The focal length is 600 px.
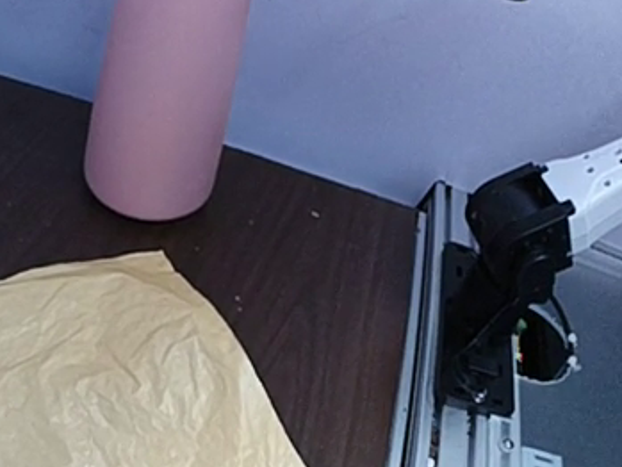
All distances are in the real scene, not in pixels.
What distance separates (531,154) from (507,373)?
28.7 centimetres

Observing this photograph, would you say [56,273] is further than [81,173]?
No

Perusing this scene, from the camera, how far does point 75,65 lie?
69.1 cm

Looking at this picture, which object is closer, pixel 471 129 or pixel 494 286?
pixel 494 286

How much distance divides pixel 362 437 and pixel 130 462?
0.165m

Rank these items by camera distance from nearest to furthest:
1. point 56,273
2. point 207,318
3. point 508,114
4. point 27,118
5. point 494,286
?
point 207,318
point 56,273
point 494,286
point 27,118
point 508,114

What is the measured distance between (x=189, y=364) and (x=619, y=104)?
0.536 m

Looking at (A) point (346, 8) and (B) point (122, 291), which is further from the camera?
(A) point (346, 8)

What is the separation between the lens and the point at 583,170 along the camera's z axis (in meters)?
0.435

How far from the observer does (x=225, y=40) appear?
0.430 meters

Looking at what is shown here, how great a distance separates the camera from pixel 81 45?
675 millimetres

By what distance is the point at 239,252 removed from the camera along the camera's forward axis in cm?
52.4

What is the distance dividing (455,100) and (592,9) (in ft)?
0.604

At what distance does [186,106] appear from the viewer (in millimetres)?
444

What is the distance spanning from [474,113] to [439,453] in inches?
15.11

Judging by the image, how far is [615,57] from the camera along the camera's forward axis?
22.75 inches

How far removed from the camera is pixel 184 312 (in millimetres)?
403

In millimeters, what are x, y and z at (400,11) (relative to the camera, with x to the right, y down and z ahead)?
(96, -230, 593)

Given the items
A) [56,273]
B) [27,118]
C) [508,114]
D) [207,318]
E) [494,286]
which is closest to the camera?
[207,318]

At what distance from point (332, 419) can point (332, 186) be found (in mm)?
289

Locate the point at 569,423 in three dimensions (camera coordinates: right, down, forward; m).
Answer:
(0.224, 0.162, 0.468)

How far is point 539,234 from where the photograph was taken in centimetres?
41.7

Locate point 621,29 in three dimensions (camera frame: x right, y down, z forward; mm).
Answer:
(335, -213, 560)
